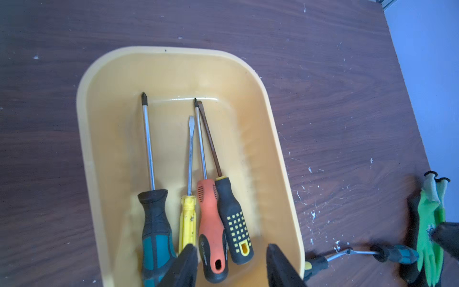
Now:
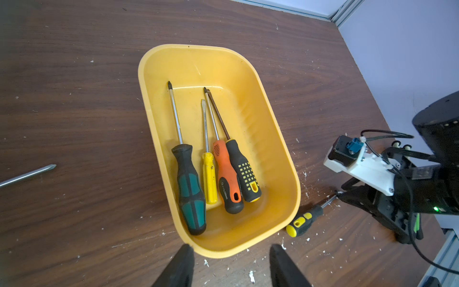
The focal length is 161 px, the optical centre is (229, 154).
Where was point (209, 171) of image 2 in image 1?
[188, 225]
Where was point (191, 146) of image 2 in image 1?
[165, 191]
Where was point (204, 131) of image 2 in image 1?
[188, 163]
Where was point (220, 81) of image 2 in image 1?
[217, 91]
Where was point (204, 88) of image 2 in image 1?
[195, 100]
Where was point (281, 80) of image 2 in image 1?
[300, 85]
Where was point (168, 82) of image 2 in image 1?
[142, 93]
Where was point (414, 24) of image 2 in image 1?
out of view
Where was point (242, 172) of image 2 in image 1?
[231, 227]
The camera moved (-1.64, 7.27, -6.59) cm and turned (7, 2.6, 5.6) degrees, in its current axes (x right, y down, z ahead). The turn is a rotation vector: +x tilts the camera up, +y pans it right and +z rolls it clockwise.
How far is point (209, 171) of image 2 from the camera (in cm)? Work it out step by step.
In image 1: (188, 225)
Lens distortion: small, but non-square pixels can throw off triangulation
Estimated depth ≈ 22.5 cm
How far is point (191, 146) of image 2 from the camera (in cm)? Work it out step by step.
In image 1: (165, 191)
Lens distortion: small
Without the rotation = (165, 191) rotated by (-7, -2.6, -5.6) degrees = (159, 220)
Parallax in y = 220 - 146 = 74 px
Pixels from centre = 220 - 154 = 66 px
Depth = (focal length · move down - pixels from centre · move ahead) / parallax = (161 · 7.27 - 66 · (-6.59)) / 74 = (1170.47 - (-434.94)) / 74 = 1605.41 / 74 = 21.7 cm
